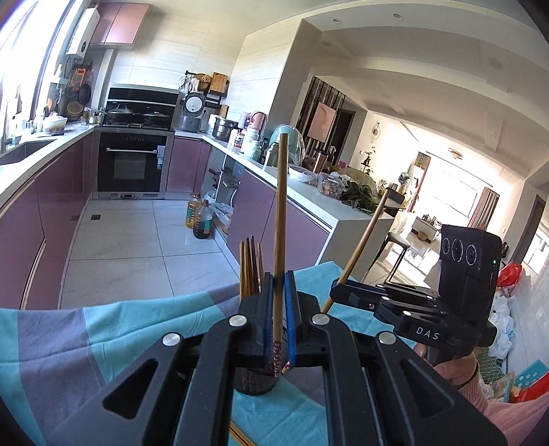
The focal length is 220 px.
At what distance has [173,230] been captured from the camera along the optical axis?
1.801 metres

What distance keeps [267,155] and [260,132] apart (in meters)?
0.483

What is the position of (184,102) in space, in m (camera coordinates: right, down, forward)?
(-1.086, -1.442, 2.136)

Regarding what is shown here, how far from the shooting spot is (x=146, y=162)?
190.5cm

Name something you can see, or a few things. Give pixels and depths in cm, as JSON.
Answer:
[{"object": "holder", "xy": [256, 380], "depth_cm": 22.7}]

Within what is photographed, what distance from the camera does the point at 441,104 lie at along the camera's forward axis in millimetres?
2046

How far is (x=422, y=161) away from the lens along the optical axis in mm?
5199

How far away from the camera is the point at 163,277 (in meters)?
1.282

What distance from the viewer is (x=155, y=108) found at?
190.1 centimetres

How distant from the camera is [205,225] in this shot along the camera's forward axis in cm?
183.4

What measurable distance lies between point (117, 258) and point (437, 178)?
6.791 meters

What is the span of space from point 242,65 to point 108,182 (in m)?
2.057

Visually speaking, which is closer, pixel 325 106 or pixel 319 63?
pixel 319 63

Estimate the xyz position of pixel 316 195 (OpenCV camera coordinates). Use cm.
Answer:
(20.7, -13.5, 105.1)

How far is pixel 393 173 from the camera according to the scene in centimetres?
526.4

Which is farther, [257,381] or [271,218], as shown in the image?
[271,218]

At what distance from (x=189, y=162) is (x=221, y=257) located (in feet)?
3.876

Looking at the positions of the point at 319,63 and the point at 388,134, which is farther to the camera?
the point at 388,134
